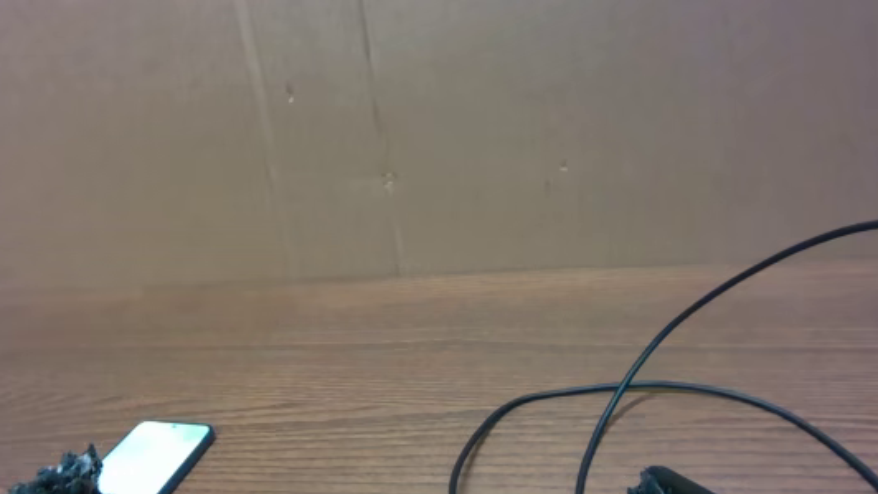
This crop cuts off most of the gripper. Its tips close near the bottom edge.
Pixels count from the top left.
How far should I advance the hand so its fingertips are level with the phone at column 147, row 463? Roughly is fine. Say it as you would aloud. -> twenty-three centimetres
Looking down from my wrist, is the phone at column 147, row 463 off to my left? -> yes
